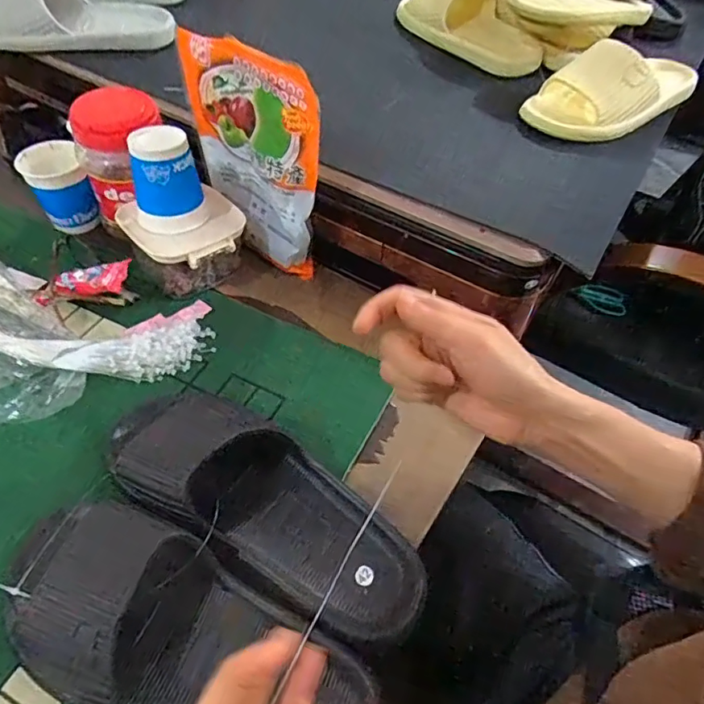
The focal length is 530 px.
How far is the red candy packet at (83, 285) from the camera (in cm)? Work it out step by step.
Opposite edges: (35, 300), (132, 293)
Real size parallel to the image plane ≈ 9.4 cm
Apparent size = √((132 − 35)² + (300 − 293)²) = 97 px
Depth = focal length × real size ÷ apparent size = 530 × 9.4 ÷ 97 = 51.4 cm
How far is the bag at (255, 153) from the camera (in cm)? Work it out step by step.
Opposite edges: (232, 36), (292, 274)
Real size parallel to the image plane ≈ 24.4 cm
Apparent size = √((292 − 232)² + (274 − 36)²) = 245 px
Depth = focal length × real size ÷ apparent size = 530 × 24.4 ÷ 245 = 52.8 cm
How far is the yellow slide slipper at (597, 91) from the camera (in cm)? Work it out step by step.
Opposite edges: (519, 114), (697, 73)
Real size parallel to the image plane ≈ 20.9 cm
Apparent size = √((697 − 519)² + (114 − 73)²) = 183 px
Depth = focal length × real size ÷ apparent size = 530 × 20.9 ÷ 183 = 60.5 cm
